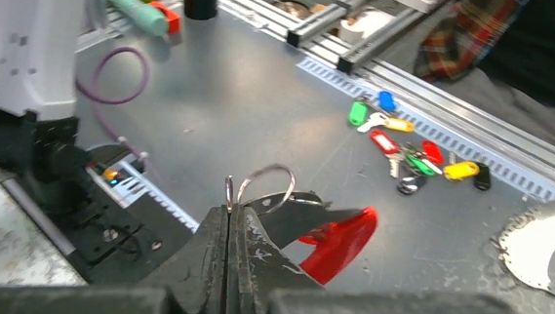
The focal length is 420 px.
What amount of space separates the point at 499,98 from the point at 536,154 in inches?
10.09

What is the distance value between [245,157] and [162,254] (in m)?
0.177

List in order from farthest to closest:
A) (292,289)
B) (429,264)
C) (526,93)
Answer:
1. (526,93)
2. (429,264)
3. (292,289)

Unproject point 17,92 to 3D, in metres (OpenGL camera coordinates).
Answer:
(-0.236, 0.059, -0.358)

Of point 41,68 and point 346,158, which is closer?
point 41,68

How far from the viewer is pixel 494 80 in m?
0.883

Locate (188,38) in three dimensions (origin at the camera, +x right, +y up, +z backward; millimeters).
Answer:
(-161, 213, -745)

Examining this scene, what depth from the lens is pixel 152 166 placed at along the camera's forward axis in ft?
1.775

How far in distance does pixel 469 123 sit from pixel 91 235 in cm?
56.3

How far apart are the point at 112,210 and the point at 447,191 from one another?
1.395 ft

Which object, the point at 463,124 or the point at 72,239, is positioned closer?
the point at 72,239

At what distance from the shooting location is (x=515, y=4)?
2.639 feet

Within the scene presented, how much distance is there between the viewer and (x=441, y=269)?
0.488 m

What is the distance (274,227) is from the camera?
6.69 inches

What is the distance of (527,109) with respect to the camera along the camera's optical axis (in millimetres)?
841

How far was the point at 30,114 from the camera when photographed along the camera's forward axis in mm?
358

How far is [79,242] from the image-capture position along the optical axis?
17.52 inches

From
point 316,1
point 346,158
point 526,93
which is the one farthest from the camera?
point 316,1

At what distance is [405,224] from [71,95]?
404 millimetres

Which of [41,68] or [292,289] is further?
[41,68]

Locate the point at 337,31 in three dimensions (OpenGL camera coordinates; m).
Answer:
(0.112, 0.238, -0.812)

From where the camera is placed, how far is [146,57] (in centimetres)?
69.8

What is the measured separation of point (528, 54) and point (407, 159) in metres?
0.420
